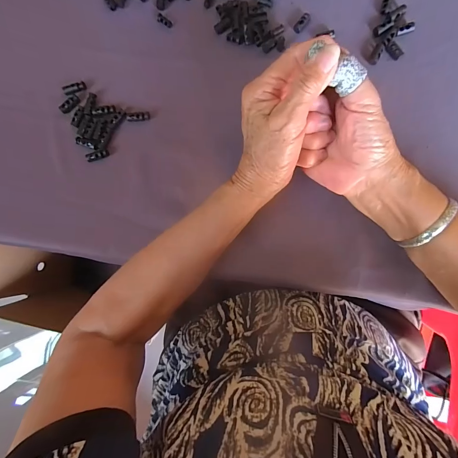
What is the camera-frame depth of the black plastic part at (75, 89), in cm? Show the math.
Edge pixels: (62, 91), (86, 85)
Actual size parallel to the image plane ≈ 2.8 cm
Apparent size = √((86 - 62)² + (91 - 85)²) = 25 px
Focal length ≈ 290 px
Distance = focal length × actual size / apparent size = 290 × 2.8 / 25 = 32.5 cm
